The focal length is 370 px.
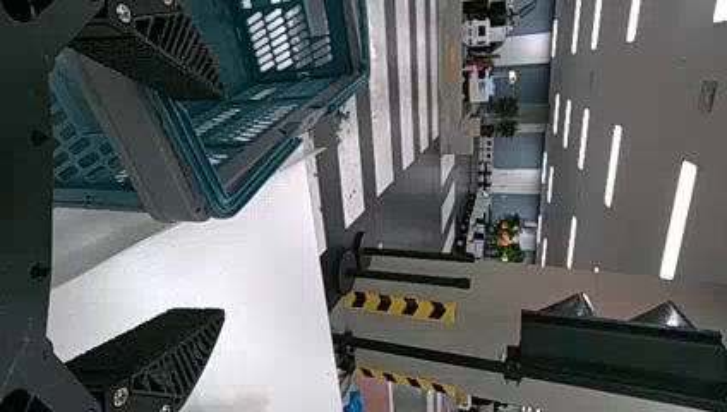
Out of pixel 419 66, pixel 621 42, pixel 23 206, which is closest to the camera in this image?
pixel 23 206

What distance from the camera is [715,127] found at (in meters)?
3.01

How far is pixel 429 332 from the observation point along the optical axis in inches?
101.91

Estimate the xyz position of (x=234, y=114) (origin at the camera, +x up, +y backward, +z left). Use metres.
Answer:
(0.091, -0.375, 0.131)

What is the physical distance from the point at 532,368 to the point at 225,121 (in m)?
1.66

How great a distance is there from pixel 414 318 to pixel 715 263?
2.47 metres

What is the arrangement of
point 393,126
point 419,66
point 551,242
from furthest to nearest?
point 551,242 → point 419,66 → point 393,126

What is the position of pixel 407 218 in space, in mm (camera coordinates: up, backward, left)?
(-178, -4545, -531)

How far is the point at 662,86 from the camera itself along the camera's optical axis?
403.1 cm

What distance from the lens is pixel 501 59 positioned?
44.042ft

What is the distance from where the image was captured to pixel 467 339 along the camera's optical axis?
2.50 meters

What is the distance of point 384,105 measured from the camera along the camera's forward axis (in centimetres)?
347.6

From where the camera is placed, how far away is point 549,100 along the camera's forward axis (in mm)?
13040

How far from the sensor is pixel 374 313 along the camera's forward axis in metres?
2.71

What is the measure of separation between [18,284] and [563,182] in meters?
11.05

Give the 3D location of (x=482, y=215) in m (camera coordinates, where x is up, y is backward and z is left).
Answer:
(-0.348, -11.584, -3.707)

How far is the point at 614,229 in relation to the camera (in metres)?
5.44

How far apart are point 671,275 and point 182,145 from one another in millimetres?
4636

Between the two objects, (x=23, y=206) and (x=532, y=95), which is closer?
(x=23, y=206)

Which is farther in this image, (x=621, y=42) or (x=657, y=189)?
(x=621, y=42)

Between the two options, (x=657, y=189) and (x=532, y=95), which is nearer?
(x=657, y=189)

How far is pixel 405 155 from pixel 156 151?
414.0 centimetres

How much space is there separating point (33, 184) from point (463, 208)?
11717 mm
